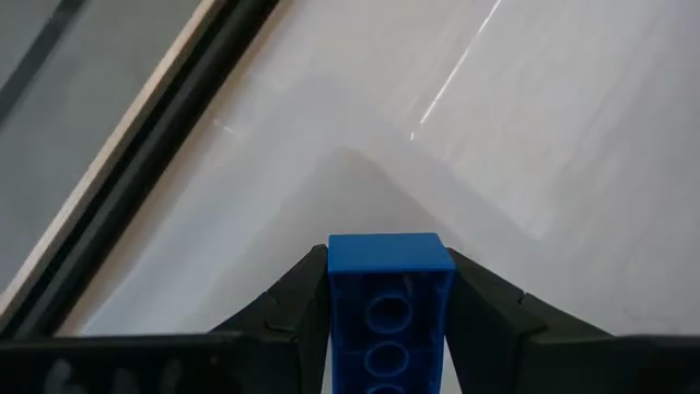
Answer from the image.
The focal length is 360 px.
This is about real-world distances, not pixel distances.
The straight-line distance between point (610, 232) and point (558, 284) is 3.7 cm.
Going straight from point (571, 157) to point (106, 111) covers 147.4 cm.
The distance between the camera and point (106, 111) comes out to 124.0 cm.
